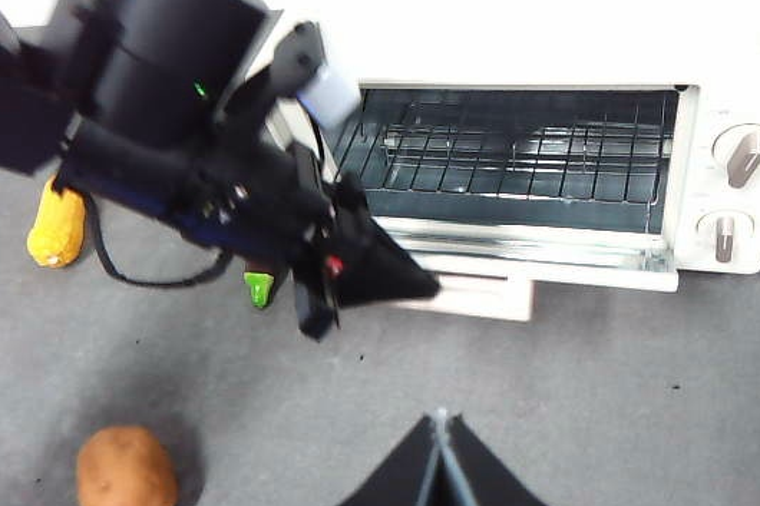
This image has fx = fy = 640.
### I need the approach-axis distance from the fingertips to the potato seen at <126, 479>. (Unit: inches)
About 10.7 inches.

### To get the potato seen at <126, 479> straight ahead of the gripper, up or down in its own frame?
Down.

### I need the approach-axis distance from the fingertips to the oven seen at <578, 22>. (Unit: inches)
About 13.5 inches.

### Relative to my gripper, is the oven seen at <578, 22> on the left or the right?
Right.

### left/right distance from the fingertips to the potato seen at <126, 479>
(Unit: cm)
22.1 centimeters left.

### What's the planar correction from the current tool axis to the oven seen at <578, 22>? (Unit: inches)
3.3 inches right, 3.6 inches up.

